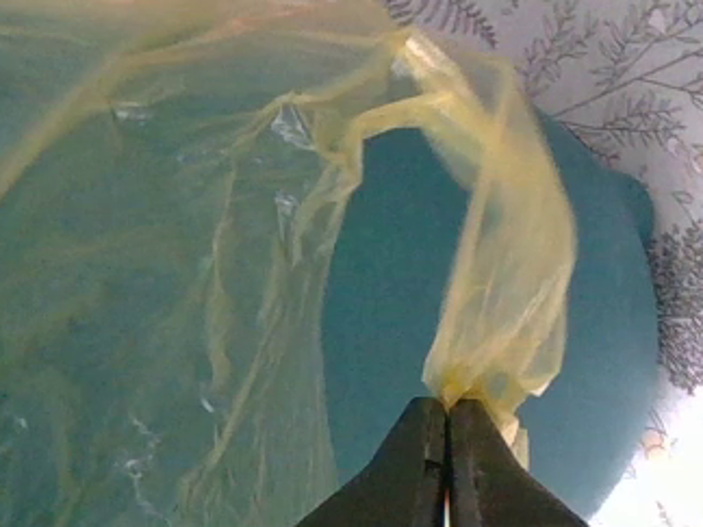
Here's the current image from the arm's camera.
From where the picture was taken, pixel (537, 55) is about 35 cm away.
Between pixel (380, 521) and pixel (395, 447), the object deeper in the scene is pixel (395, 447).
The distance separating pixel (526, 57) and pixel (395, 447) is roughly 27 cm.
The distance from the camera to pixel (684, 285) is 31 cm.
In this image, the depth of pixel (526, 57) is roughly 36 cm.
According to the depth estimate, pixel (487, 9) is 37 cm from the camera.
